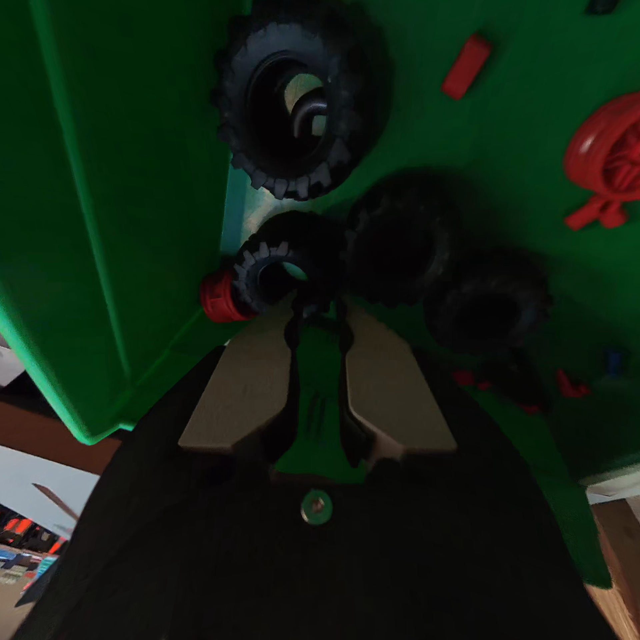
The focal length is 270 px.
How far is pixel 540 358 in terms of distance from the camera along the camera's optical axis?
6.96 inches

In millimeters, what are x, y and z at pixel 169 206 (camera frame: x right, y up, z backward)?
(-56, 42, -100)

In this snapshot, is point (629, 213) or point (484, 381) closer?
point (629, 213)

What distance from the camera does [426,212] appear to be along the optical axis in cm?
10.3

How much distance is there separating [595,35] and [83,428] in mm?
227

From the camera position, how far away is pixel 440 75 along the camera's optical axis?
0.320ft

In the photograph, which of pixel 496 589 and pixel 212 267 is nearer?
pixel 496 589

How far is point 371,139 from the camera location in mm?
113

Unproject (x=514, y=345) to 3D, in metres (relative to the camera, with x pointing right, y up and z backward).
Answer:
(0.099, -0.013, -0.137)

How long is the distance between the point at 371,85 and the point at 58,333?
0.401 feet

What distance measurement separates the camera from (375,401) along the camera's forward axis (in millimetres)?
75

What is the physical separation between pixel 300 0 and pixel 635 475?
1.352 feet

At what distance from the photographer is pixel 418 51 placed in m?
0.094

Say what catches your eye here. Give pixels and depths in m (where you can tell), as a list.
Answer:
- small black tyre (277,263)
- red hub (220,298): 0.146 m
- green bin (104,207): 0.075 m

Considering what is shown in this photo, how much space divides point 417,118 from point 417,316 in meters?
0.101

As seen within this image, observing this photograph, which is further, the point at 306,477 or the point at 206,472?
the point at 306,477

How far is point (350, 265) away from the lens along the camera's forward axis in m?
0.122

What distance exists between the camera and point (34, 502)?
440mm
